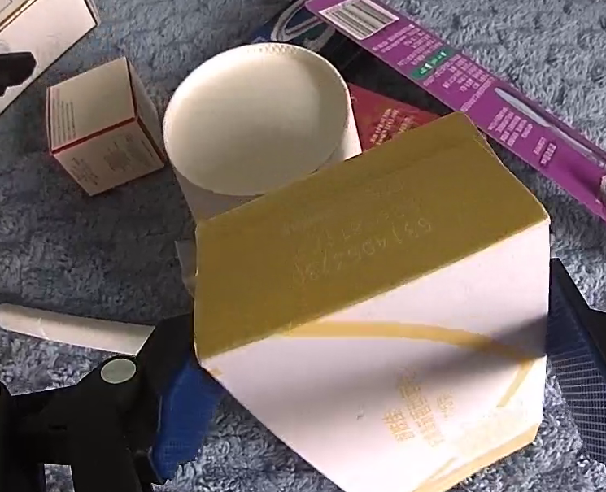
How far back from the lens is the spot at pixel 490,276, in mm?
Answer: 80 mm, roughly.
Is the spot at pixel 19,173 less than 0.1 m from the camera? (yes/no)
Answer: no
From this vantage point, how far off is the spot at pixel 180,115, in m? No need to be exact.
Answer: The depth is 0.13 m.
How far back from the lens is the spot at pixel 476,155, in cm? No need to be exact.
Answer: About 9 cm.
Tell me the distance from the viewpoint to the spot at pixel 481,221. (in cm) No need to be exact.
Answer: 8 cm.
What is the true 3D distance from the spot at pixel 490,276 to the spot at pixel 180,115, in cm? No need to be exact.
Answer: Straight line: 9 cm.
